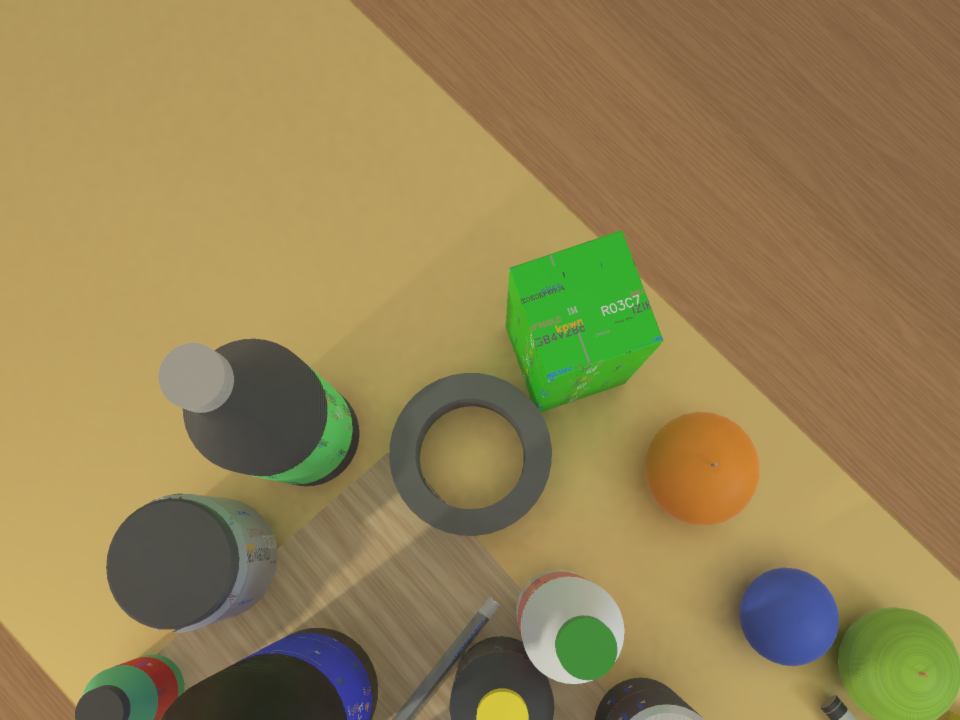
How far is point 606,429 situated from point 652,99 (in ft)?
2.815

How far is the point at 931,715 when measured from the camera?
0.675 m

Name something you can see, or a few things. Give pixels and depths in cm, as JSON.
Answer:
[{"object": "bottle", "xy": [261, 411], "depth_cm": 53.9}]

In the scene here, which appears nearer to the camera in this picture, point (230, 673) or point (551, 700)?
point (230, 673)

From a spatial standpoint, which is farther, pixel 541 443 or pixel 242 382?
pixel 541 443

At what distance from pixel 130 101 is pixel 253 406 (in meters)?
0.392

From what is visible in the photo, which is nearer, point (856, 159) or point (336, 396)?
point (336, 396)

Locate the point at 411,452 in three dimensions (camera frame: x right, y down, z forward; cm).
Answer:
(-4.7, 6.4, 71.7)

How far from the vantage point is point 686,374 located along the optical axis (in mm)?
772

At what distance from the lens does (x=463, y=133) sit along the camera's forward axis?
2.638ft

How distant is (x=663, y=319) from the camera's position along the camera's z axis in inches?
30.67

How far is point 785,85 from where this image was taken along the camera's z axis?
1.497m

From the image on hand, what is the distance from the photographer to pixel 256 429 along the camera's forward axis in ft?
1.785

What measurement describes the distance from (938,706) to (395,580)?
0.370 metres

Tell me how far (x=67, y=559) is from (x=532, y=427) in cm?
35.1

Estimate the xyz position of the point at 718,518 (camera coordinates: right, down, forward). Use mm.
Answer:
(161, 107, 704)

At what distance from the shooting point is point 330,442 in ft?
2.135

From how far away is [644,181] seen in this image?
4.844 feet
